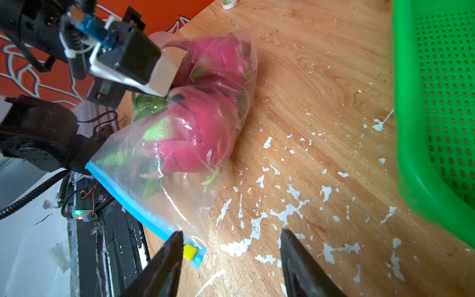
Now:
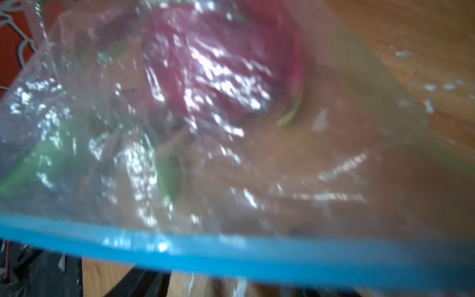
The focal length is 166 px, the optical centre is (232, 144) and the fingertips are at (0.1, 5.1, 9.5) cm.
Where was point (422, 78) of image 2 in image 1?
[312, 128]
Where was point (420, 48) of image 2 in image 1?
[316, 113]
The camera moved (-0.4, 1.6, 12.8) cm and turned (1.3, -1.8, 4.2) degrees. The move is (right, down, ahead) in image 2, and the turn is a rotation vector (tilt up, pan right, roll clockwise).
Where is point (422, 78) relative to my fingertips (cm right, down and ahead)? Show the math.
Match in image 1: (312, 128)
Lens distortion: small
Without the rotation = (312, 128) rotated by (-1.3, 1.8, -4.2) degrees = (317, 125)
Shift in x = 317 - 422 = -105 px
Pixels from centre = 317 - 232 = 85 px
Depth = (focal length * move right - pixels from centre * move ahead) / shift = (166 * (-0.4) - 85 * 12.8) / (-105) = (-66.4 - 1088) / (-105) = -1154.4 / (-105) = 11.0 cm
Right of the camera: about 12.6 cm
Down from the camera: about -4.1 cm
From the fingertips = (right, down, depth) - fingertips = (12.6, -4.1, 11.0) - (0.1, 5.1, 9.5) = (12.5, -9.2, 1.5) cm
Is that point where the fingertips would close? no
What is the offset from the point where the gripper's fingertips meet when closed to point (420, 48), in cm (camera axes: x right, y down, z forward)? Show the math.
Match in image 1: (316, 113)
Lens distortion: small
Without the rotation = (316, 113) rotated by (-1.3, 1.8, -4.2) degrees = (320, 110)
Shift in x = 320 - 420 = -100 px
Pixels from centre = 320 - 232 = 88 px
Depth = (focal length * move right - pixels from centre * move ahead) / shift = (166 * (-0.4) - 88 * 12.8) / (-100) = (-66.4 - 1126.4) / (-100) = -1192.8 / (-100) = 11.9 cm
Right of the camera: about 13.5 cm
Down from the camera: about -6.4 cm
From the fingertips = (right, down, depth) - fingertips = (13.5, -6.4, 11.9) - (0.1, 5.1, 9.5) = (13.4, -11.5, 2.4) cm
Is that point where the fingertips would close? no
